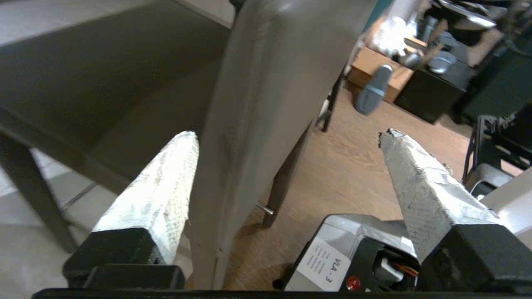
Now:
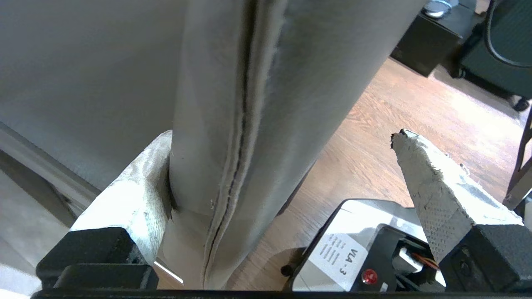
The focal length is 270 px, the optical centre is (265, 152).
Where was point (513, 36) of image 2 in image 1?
[508, 89]
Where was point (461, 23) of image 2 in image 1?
[460, 77]
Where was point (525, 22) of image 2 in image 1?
[518, 77]
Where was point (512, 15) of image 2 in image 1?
[505, 71]
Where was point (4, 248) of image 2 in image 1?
out of view
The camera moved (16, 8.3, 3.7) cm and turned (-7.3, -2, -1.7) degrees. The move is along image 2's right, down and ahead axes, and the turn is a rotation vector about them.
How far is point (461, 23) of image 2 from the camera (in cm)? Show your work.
Same point in image 1: (460, 77)
Lens distortion: small
Without the rotation = (460, 77) rotated by (7.3, 2, 1.7) degrees = (487, 42)
Disparity in x = 487 - 461 = 26 px
Pixels from centre = 487 - 265 = 222 px
Depth = (focal length * move right - pixels from centre * move ahead) / disparity = (270 * 16 - 222 * 3.7) / 26 = (4320 - 821.4) / 26 = 3498.6 / 26 = 134.6 cm
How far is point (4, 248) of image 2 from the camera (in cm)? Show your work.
Same point in image 1: out of view, so can't triangulate
Estimated depth ~ 63.9 cm
